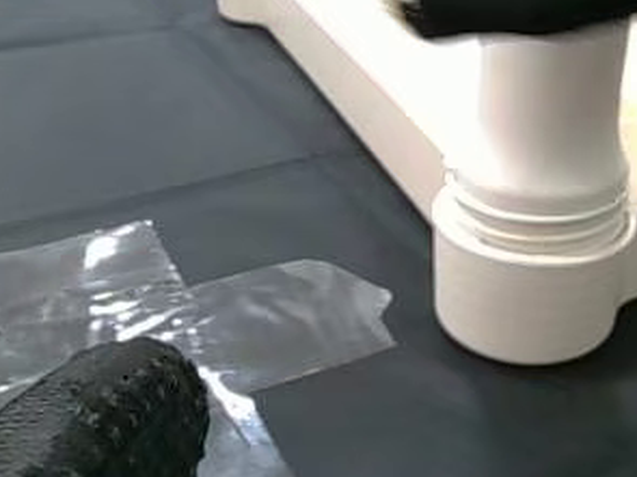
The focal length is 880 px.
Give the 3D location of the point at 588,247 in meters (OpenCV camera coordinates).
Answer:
(0.070, 0.003, 0.224)

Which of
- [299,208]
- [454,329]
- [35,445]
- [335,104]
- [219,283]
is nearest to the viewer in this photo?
[35,445]

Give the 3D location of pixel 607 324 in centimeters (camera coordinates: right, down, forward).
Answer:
(8.2, 2.5, 24.2)

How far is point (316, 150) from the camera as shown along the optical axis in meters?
0.37

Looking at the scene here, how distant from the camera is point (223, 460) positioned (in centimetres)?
21.3

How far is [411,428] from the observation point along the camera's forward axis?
0.22 meters

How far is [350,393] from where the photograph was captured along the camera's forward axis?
9.17 inches

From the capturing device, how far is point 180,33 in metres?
0.50

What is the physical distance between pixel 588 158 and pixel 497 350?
0.193ft

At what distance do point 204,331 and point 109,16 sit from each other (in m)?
0.32

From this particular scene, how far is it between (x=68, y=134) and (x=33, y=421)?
32.9 centimetres

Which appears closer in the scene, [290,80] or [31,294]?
[31,294]

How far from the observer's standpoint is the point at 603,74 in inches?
8.10

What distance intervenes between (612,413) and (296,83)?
259 mm

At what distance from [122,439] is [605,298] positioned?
0.18 metres

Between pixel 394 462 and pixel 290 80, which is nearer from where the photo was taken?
pixel 394 462

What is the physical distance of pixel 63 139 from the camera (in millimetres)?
386

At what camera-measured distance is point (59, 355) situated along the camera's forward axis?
0.834 ft

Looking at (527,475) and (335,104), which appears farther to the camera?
(335,104)

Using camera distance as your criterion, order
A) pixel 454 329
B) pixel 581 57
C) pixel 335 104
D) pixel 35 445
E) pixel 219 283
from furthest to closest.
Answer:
pixel 335 104 → pixel 219 283 → pixel 454 329 → pixel 581 57 → pixel 35 445

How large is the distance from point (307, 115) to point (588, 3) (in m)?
0.24

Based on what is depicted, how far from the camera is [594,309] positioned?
233 millimetres

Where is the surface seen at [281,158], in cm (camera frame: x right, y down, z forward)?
(-1.4, -3.1, 36.3)
